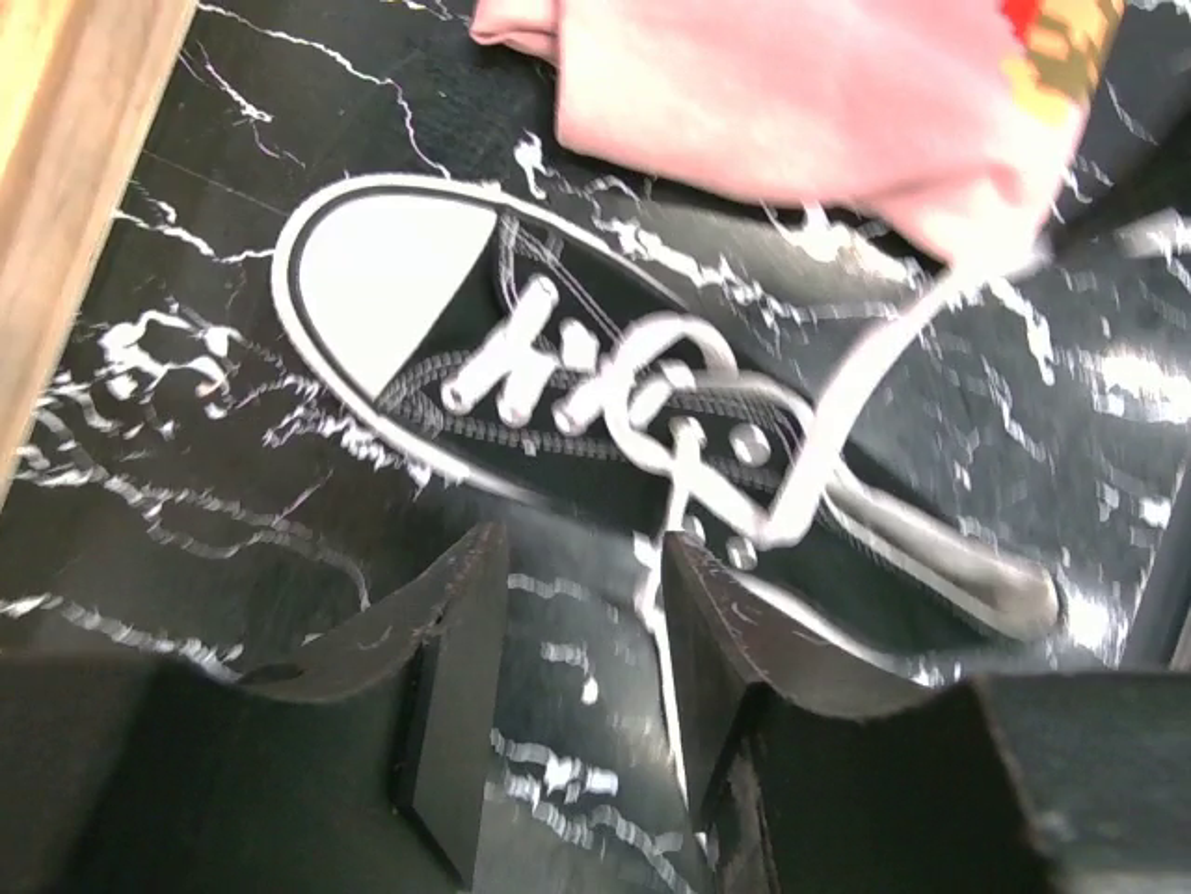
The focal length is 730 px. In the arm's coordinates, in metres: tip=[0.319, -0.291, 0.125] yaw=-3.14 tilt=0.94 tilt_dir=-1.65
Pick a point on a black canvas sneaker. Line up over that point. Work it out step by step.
Black canvas sneaker: pixel (503, 349)
Spot straight below the gripper: (553, 529)
Error right in the image: about -0.019 m
Error up in the image: about 0.053 m
Image right, in the arm's axes = (cos(yaw), sin(yaw)) = (cos(-3.14), sin(-3.14)) = (-1.000, -0.002)
Image up, in the arm's axes = (-sin(yaw), cos(yaw)) = (0.002, -1.000)
Move = error right * image right + error up * image up = -0.019 * (-1.000, -0.002) + 0.053 * (0.002, -1.000) = (0.019, -0.053) m
Goal = tip + move = (0.319, -0.291) + (0.019, -0.053) = (0.338, -0.344) m
Distance to move = sqrt(0.019^2 + (-0.053)^2) = 0.056 m
Lined up before moving (within 0.02 m)? 0.056 >= 0.02, so no
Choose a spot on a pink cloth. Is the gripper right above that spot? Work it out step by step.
Pink cloth: pixel (907, 112)
Spot straight below the gripper: (553, 529)
Error right in the image: about 0.117 m
Error up in the image: about 0.147 m
Image right, in the arm's axes = (cos(yaw), sin(yaw)) = (cos(-3.14), sin(-3.14)) = (-1.000, -0.002)
Image up, in the arm's axes = (-sin(yaw), cos(yaw)) = (0.002, -1.000)
Move = error right * image right + error up * image up = 0.117 * (-1.000, -0.002) + 0.147 * (0.002, -1.000) = (-0.117, -0.147) m
Goal = tip + move = (0.319, -0.291) + (-0.117, -0.147) = (0.202, -0.438) m
Distance to move = sqrt((-0.117)^2 + (-0.147)^2) = 0.188 m
Lined up (within 0.02 m)? 0.188 >= 0.02, so no
